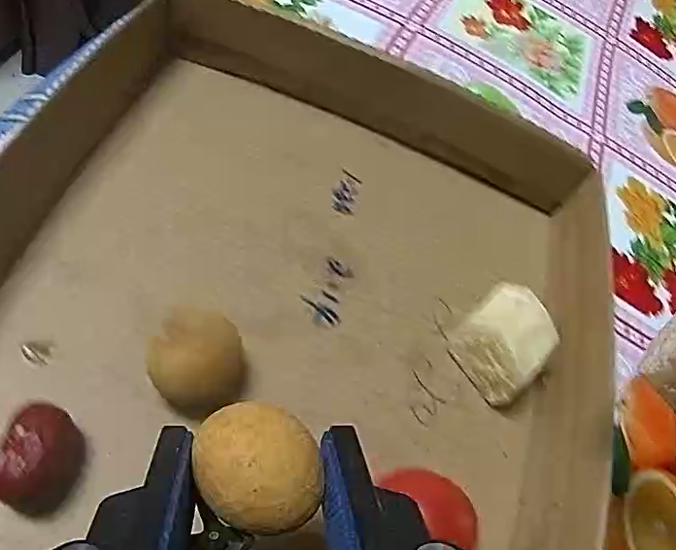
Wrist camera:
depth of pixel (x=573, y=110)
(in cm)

33 centimetres.

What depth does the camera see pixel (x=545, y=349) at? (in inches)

8 inches.

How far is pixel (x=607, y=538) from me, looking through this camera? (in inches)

8 inches.

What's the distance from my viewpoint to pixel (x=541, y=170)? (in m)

0.26 metres.

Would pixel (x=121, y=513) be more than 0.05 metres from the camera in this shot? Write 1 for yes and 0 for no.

1

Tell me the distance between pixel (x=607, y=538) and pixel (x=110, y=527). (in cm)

19 centimetres.

